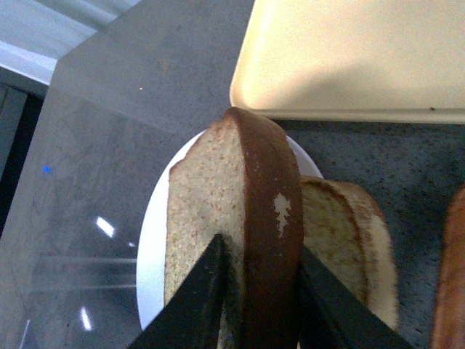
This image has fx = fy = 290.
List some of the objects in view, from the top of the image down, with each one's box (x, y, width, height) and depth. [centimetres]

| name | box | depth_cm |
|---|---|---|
| beige tray | [230, 0, 235, 123] | 17.3 |
| white plate | [137, 132, 186, 197] | 29.0 |

